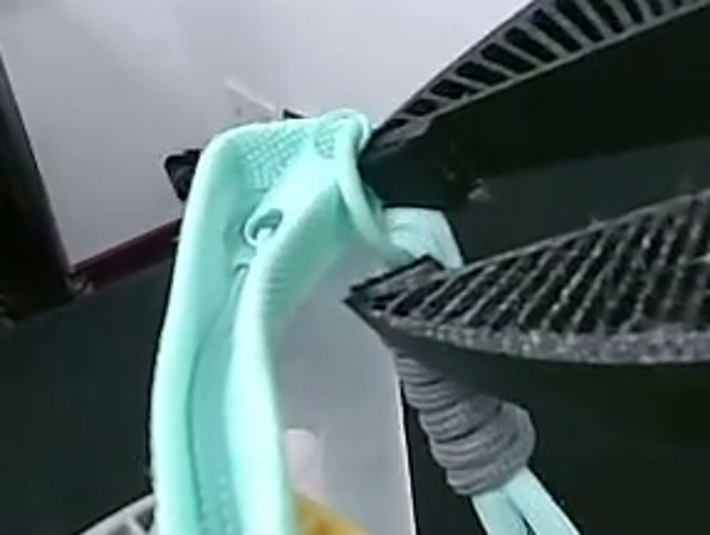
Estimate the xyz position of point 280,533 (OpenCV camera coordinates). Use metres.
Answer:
(-0.008, 0.029, 0.121)

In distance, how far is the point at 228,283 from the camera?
15.5 cm

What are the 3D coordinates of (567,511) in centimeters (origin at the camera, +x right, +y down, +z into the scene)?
(8.2, 9.4, 42.9)

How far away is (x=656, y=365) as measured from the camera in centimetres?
12.8

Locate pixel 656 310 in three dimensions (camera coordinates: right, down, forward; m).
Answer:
(0.035, 0.005, 0.133)

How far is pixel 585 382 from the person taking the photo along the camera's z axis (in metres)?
0.14

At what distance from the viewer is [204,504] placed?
0.415ft

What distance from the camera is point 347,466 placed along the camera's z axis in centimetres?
18.8

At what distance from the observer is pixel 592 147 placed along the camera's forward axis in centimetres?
18.9

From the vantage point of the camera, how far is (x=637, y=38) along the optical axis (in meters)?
0.17

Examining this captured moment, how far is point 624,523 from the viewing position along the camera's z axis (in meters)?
0.41

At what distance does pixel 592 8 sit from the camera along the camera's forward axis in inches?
7.15
